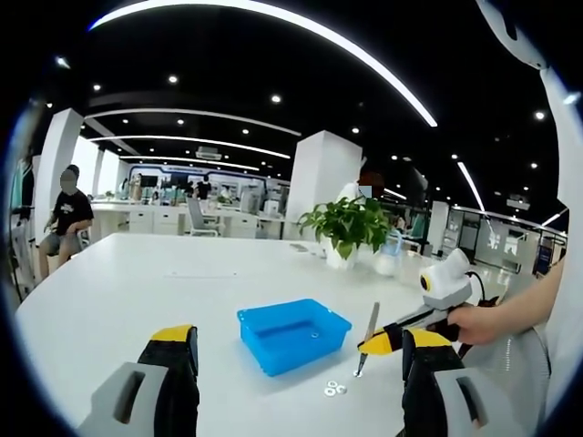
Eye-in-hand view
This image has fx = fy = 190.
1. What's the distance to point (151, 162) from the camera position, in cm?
Somewhere near 413.8 centimetres.
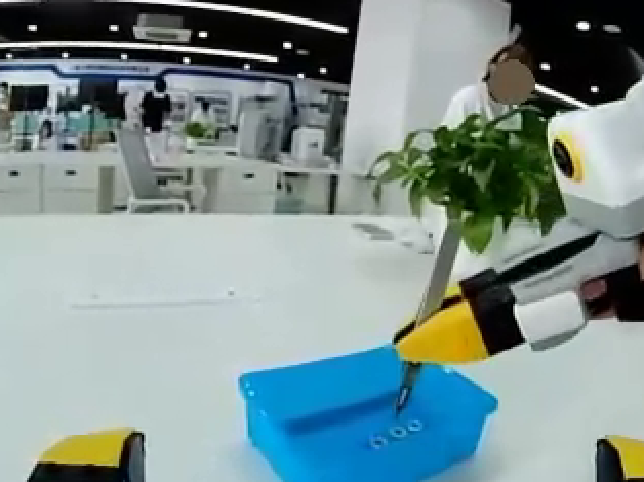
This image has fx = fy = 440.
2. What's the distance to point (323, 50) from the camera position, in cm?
Somewhere near 492.1 centimetres.
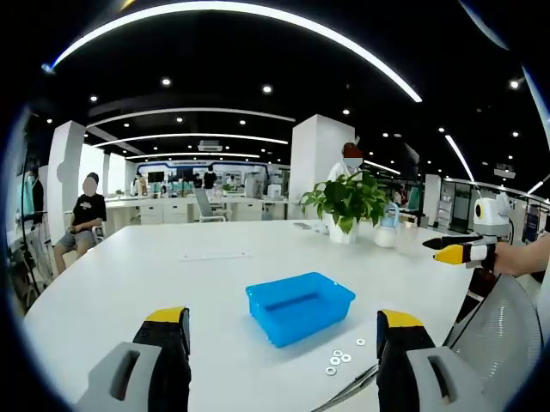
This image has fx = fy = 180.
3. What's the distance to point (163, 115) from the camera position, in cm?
Somewhere near 284.8 centimetres.
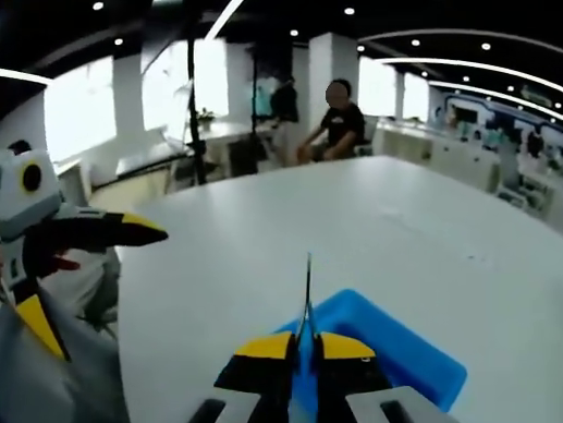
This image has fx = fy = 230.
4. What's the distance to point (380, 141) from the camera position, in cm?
Somewhere near 276.5 centimetres.
